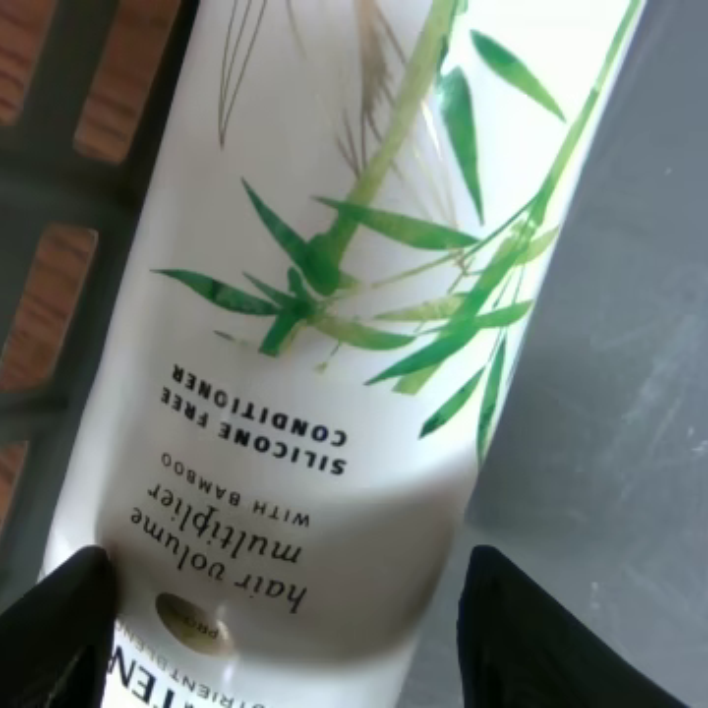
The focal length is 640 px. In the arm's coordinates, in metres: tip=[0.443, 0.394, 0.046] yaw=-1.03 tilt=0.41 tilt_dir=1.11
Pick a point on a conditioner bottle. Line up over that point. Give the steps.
Conditioner bottle: at (333, 354)
Going straight down, the gripper lands at: (270, 581)
Gap right in the picture: about 0.011 m
Gap up in the picture: about 0.035 m
Picture right, in the arm's axes = (cos(yaw), sin(yaw)) = (cos(-1.03), sin(-1.03)) = (0.515, -0.857)
Picture up, in the arm's axes = (-sin(yaw), cos(yaw)) = (0.857, 0.515)
Move = gap right * picture right + gap up * picture up = 0.011 * (0.515, -0.857) + 0.035 * (0.857, 0.515) = (0.036, 0.009) m
Goal = tip + move = (0.443, 0.394) + (0.036, 0.009) = (0.479, 0.403) m
Length of the move = sqrt(0.036^2 + 0.009^2) = 0.037 m
Lined up before moving (within 0.02 m)? 0.037 >= 0.02, so no
